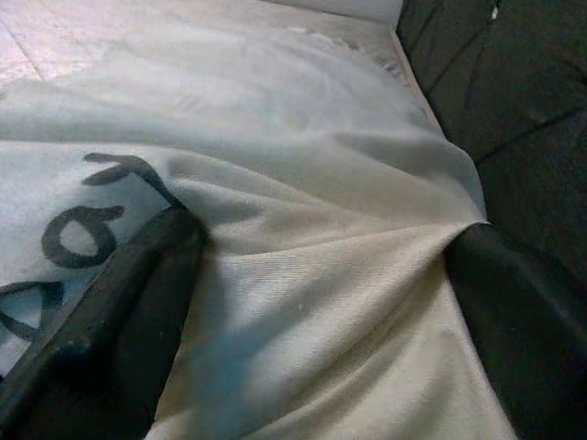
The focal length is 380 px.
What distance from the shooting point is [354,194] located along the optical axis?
0.411 feet

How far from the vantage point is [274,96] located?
16.9 centimetres

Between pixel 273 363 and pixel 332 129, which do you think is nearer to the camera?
pixel 273 363

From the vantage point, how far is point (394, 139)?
155 mm

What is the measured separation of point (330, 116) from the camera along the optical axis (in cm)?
16.4

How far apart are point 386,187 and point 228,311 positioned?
7.1 cm

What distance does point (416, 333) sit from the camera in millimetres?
91

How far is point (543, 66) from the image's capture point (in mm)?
408

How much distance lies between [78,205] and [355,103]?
14.1 centimetres

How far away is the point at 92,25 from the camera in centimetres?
75.2

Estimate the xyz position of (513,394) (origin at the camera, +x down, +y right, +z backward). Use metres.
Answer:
(0.033, 0.042, -0.072)

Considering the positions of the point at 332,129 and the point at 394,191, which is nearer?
the point at 394,191

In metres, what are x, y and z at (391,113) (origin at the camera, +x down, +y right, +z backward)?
(-0.053, 0.049, -0.189)

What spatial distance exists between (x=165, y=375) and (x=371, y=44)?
108.0cm

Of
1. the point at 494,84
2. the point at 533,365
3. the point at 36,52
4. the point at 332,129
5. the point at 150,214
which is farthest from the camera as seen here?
the point at 36,52

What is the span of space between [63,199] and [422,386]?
9.2 centimetres

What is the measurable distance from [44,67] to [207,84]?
56.7 centimetres

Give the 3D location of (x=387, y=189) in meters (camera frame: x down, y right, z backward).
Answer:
(-0.010, 0.033, -0.130)

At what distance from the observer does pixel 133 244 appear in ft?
0.241

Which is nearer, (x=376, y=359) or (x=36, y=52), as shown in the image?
(x=376, y=359)

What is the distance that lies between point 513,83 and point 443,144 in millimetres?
377

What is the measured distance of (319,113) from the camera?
16.3 centimetres

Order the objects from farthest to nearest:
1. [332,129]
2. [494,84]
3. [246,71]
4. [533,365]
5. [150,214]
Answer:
1. [494,84]
2. [246,71]
3. [332,129]
4. [150,214]
5. [533,365]
